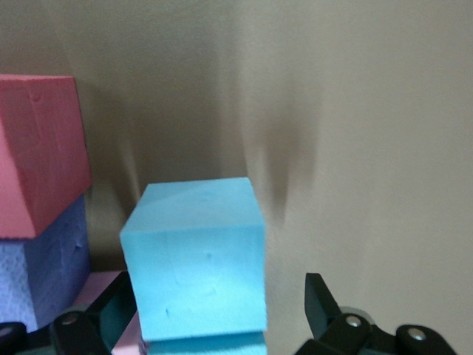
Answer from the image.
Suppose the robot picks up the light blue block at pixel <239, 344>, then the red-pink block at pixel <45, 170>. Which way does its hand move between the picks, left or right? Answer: left
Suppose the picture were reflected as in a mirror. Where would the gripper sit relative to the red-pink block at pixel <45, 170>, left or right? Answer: left
